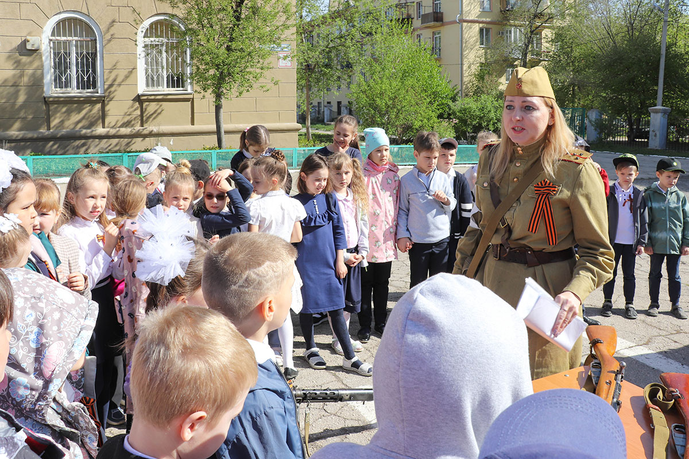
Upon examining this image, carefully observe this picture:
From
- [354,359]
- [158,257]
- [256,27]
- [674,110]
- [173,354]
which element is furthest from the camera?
[674,110]

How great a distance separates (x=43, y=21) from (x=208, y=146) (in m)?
5.22

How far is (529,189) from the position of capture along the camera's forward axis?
2.62 m

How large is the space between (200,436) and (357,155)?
4.51 meters

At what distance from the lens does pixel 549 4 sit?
38.4 m

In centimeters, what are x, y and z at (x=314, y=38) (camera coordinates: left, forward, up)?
(152, 2936, 963)

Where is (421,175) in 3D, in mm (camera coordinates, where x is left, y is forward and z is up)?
(-688, 5195, 483)

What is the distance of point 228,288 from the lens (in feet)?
6.28

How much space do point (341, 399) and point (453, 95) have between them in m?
29.2

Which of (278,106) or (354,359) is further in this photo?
(278,106)

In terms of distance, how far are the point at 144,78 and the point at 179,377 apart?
16.6 m

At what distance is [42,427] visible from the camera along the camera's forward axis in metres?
2.07

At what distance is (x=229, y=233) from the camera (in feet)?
14.4

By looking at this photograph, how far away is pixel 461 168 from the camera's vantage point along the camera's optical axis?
45.8 ft

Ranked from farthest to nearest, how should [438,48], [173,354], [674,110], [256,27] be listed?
[438,48]
[674,110]
[256,27]
[173,354]

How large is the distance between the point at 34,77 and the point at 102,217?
45.7 feet

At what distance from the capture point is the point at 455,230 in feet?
17.7

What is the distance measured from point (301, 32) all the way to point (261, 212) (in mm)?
17920

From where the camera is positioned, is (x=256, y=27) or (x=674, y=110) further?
(x=674, y=110)

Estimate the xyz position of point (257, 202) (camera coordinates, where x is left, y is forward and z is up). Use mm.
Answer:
(633, 4250, 199)

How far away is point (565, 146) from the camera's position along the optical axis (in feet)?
8.65

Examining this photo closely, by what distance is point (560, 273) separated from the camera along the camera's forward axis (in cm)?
259
